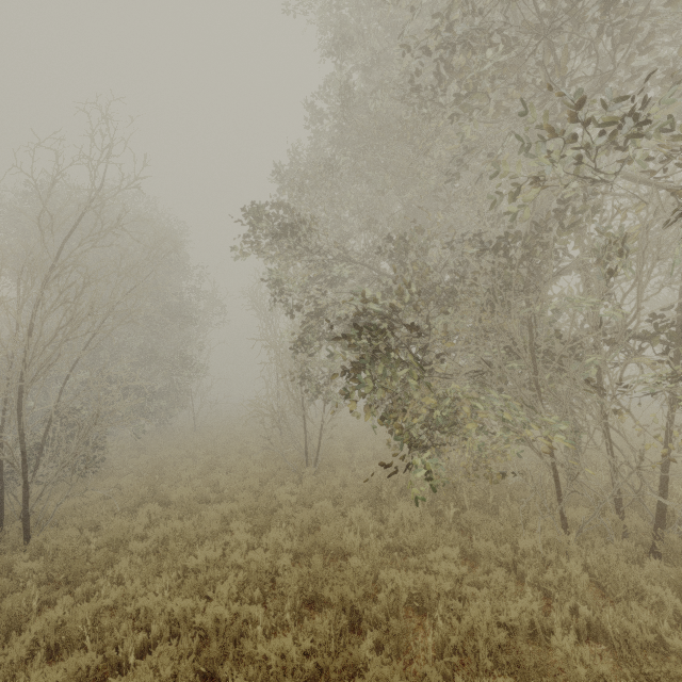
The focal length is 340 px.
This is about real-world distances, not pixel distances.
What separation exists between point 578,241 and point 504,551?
5.66 metres

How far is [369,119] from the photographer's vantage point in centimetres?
974

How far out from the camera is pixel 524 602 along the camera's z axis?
4348 millimetres

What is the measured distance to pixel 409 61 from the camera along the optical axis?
26.4 ft

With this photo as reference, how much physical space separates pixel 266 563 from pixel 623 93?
470 inches

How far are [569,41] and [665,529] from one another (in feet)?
27.1

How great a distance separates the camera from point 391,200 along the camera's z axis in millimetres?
11953

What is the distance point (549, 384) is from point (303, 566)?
6.06 metres

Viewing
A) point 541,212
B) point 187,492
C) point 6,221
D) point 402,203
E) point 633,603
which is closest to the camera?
point 633,603

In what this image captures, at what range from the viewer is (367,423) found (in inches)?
702

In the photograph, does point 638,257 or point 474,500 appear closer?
point 638,257

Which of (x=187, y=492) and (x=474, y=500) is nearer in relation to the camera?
(x=474, y=500)

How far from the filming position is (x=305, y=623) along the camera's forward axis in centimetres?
471

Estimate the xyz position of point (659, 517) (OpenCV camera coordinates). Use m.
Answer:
(5.51, 3.05, 5.90)

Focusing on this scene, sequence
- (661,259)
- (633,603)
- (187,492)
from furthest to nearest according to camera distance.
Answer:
(187,492) → (661,259) → (633,603)

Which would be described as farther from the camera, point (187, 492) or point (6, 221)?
point (6, 221)

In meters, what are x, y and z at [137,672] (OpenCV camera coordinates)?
(-2.17, 3.55, 3.65)

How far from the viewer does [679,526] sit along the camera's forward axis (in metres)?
5.51

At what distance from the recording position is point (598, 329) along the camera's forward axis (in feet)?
21.3

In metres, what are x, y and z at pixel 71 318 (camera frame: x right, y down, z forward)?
(-6.97, -0.59, 8.84)

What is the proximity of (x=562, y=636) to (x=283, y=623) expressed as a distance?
3657 mm

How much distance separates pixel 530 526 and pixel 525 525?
542 mm

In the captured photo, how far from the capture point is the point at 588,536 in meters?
6.15
